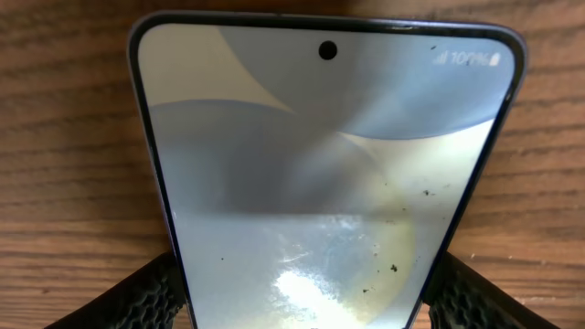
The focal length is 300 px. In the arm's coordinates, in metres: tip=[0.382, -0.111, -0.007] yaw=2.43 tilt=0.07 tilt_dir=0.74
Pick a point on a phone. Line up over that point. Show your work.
Phone: pixel (324, 118)
Spot straight below the gripper: (290, 270)
Error right in the image ≈ 0.008 m
Error up in the image ≈ 0.054 m
Image right, in the arm's axes = (cos(yaw), sin(yaw)) = (cos(2.43), sin(2.43)) = (-0.757, 0.653)
Image up, in the arm's axes = (-sin(yaw), cos(yaw)) = (-0.653, -0.757)
Move = error right * image right + error up * image up = 0.008 * (-0.757, 0.653) + 0.054 * (-0.653, -0.757) = (-0.041, -0.036) m
Goal = tip + move = (0.382, -0.111) + (-0.041, -0.036) = (0.341, -0.147) m
Length of the move = sqrt((-0.041)^2 + (-0.036)^2) = 0.055 m
Lined up before moving (within 0.02 m)? 0.055 >= 0.02, so no
